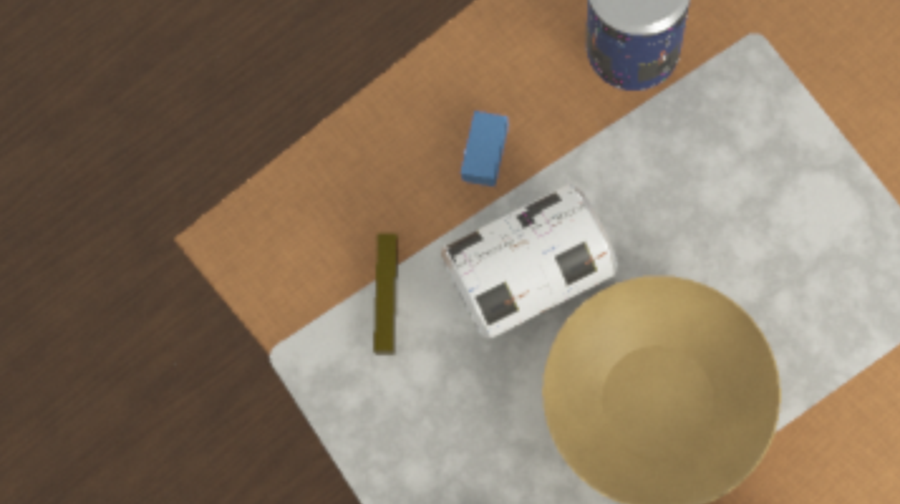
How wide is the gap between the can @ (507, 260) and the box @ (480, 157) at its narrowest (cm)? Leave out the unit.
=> 4.0
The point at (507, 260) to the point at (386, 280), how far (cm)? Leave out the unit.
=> 11.2
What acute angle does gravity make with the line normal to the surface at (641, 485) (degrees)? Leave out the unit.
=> 43
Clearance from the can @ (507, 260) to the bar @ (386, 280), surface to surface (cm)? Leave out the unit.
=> 3.9
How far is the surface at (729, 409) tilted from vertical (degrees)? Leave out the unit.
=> 55
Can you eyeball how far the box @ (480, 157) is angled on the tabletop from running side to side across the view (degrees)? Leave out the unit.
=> 78
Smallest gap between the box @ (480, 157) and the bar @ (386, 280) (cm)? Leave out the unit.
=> 6.6
